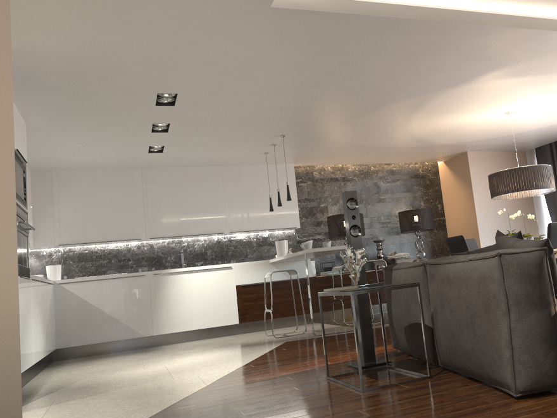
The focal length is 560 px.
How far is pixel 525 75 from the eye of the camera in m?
5.50

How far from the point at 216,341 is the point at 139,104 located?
327cm

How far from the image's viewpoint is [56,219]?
7.98 m

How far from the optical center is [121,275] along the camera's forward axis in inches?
304

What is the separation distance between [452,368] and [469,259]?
758 millimetres

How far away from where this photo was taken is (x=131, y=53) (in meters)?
4.42

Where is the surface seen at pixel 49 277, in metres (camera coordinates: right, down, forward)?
(-3.00, 0.90, 7.88)

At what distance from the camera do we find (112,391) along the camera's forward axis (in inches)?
171

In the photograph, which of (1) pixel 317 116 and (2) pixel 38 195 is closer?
(1) pixel 317 116

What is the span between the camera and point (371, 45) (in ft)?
14.8

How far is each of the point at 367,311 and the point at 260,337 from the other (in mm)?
3336

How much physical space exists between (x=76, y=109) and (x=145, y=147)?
5.44 ft

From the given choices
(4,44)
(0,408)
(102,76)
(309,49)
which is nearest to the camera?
(0,408)

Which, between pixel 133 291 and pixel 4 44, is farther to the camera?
pixel 133 291

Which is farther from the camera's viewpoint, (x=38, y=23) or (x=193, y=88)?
(x=193, y=88)

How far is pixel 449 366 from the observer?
327 centimetres

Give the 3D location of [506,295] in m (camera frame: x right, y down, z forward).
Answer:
(1.06, 0.41, 2.49)

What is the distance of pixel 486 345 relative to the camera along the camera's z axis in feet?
8.69

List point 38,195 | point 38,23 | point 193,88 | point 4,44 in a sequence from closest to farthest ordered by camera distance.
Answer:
point 4,44
point 38,23
point 193,88
point 38,195

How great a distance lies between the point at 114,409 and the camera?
3.61 meters

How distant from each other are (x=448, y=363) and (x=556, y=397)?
880 millimetres

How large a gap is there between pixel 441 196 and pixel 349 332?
4.50m

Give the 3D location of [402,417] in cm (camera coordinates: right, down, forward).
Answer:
(55, 93, 245)
